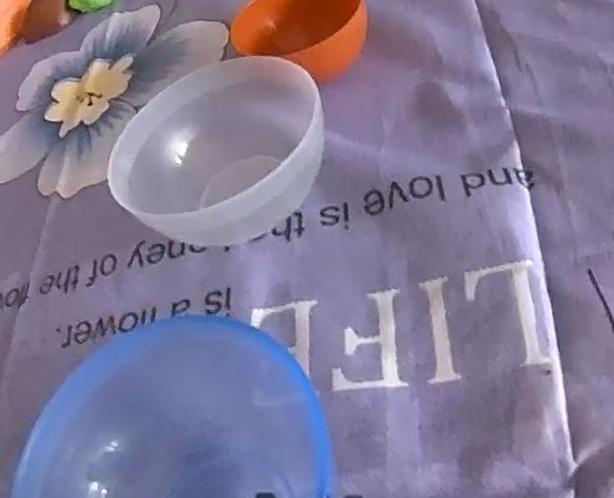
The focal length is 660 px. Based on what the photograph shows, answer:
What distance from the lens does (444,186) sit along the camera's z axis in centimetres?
25.4

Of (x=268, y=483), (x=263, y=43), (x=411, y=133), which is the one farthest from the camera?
(x=263, y=43)

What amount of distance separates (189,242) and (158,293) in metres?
0.027

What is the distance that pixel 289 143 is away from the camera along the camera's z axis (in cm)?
29.9

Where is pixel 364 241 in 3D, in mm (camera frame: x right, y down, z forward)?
(22, -3, 253)

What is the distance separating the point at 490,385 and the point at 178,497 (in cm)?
10.4

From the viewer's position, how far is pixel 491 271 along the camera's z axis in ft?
0.740

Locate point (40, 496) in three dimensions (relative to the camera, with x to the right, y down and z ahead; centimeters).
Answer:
(-7.4, 6.6, 16.2)

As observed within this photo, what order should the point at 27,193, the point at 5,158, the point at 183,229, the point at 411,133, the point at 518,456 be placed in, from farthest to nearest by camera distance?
the point at 5,158 → the point at 27,193 → the point at 411,133 → the point at 183,229 → the point at 518,456

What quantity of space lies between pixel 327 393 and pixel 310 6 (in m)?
0.203

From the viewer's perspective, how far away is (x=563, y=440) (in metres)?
0.183

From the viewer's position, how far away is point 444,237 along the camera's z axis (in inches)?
9.46

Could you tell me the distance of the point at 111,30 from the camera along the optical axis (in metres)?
0.434

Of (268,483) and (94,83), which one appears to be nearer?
(268,483)

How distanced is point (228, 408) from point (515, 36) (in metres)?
0.226

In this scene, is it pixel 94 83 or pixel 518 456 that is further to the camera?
pixel 94 83

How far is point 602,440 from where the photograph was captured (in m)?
0.179

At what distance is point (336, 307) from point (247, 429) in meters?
0.082

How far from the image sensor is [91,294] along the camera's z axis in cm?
28.8

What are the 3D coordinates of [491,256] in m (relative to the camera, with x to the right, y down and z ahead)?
(0.066, 0.002, 0.229)

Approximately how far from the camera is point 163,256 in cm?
28.4

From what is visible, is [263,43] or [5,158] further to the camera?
[5,158]
